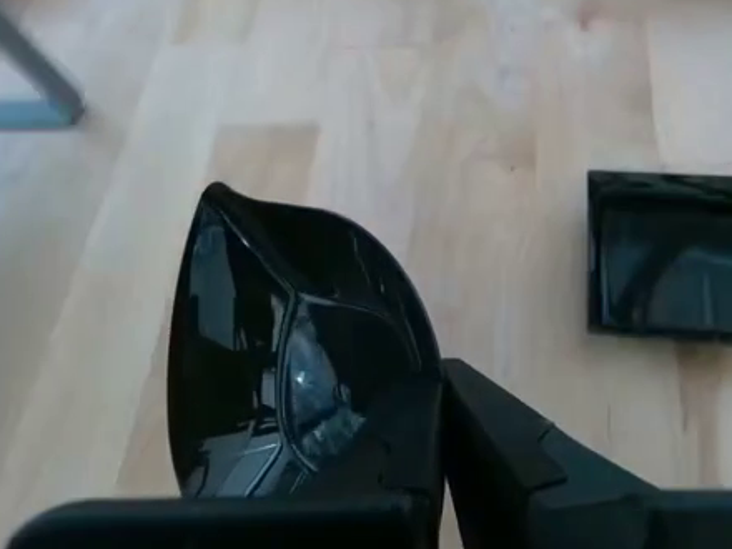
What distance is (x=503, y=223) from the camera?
0.204m

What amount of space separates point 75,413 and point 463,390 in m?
0.172

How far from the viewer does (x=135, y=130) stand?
0.258m

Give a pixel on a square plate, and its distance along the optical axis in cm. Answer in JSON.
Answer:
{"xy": [692, 278], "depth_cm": 17.5}

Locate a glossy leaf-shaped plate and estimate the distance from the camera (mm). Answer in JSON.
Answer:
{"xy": [286, 370], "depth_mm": 115}

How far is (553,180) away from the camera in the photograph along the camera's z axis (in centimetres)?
20.9

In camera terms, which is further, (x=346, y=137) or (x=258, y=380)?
(x=346, y=137)

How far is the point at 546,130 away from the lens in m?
0.219

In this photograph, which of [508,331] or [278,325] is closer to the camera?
[278,325]

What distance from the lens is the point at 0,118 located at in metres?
0.273

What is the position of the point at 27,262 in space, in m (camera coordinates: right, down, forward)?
(-0.147, -0.005, 0.236)

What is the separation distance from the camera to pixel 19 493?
0.193 m

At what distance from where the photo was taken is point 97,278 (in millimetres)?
226

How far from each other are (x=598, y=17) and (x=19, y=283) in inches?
10.96

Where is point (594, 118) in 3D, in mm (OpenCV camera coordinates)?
(93, -63, 217)

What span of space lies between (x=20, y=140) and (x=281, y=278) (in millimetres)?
222

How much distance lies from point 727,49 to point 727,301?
0.119 metres

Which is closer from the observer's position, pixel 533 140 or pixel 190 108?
pixel 533 140

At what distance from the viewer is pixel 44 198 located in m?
0.250
